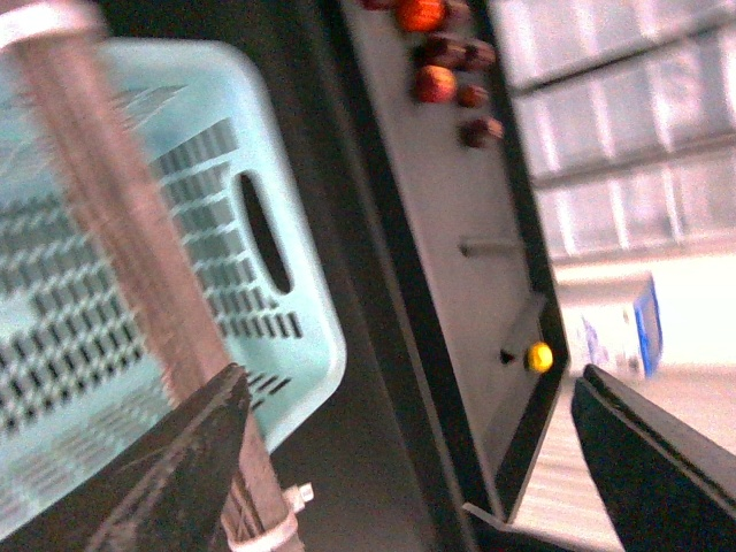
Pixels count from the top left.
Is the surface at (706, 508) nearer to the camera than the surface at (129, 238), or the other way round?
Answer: surface at (706, 508)
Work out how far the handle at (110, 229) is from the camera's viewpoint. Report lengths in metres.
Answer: 0.158
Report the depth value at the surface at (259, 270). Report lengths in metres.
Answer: 0.408
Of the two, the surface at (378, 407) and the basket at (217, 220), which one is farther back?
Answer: surface at (378, 407)
